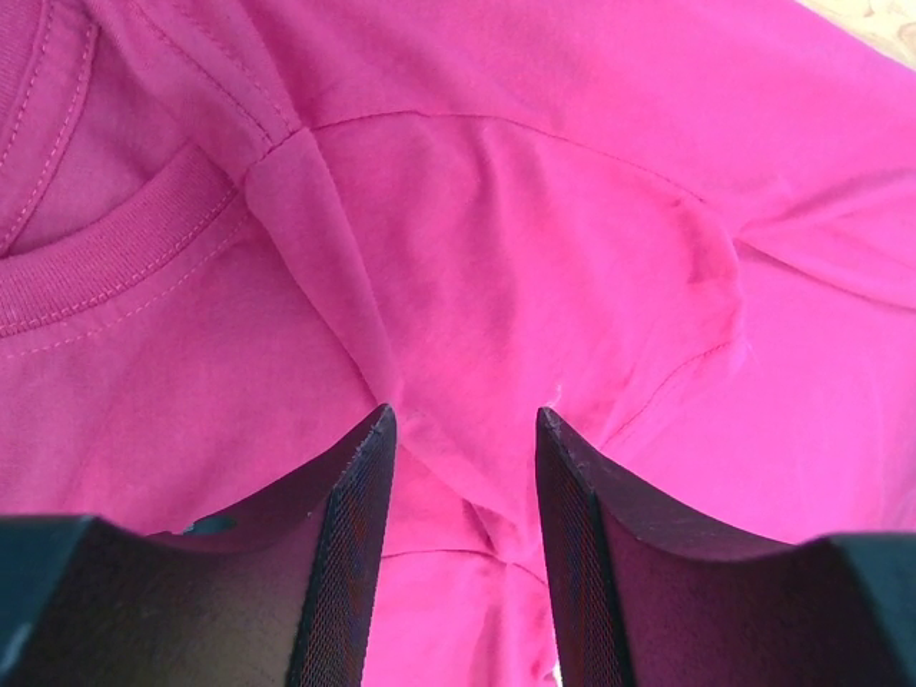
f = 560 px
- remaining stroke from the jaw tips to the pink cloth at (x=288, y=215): 0.048 metres
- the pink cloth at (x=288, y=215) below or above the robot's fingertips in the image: above
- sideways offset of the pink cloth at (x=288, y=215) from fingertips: 0.049 metres to the left
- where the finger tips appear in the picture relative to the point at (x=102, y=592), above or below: above
